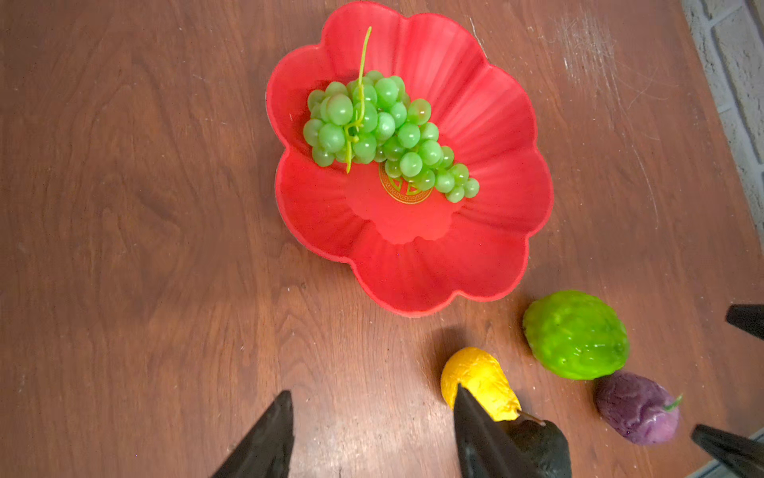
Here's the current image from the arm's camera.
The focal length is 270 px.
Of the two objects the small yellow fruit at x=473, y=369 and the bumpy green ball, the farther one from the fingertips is the bumpy green ball.
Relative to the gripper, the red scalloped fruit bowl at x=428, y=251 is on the right.
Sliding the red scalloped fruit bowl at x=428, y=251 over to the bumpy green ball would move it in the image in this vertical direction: down.
